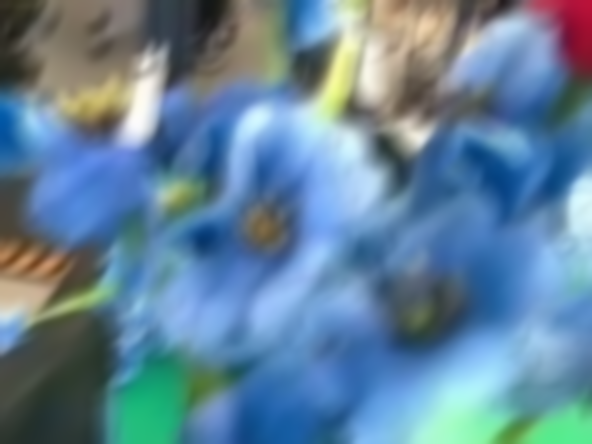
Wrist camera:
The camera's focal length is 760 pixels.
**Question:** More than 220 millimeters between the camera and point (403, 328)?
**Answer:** no

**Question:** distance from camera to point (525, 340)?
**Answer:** 91 millimeters

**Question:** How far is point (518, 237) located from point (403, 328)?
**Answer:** 17 millimeters

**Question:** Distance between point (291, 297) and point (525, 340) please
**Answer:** 29 millimeters

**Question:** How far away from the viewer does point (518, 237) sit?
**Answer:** 91 millimeters

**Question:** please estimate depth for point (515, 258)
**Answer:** 91 millimeters

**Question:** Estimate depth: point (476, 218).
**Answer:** 93 millimeters

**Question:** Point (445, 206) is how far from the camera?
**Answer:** 95 millimeters

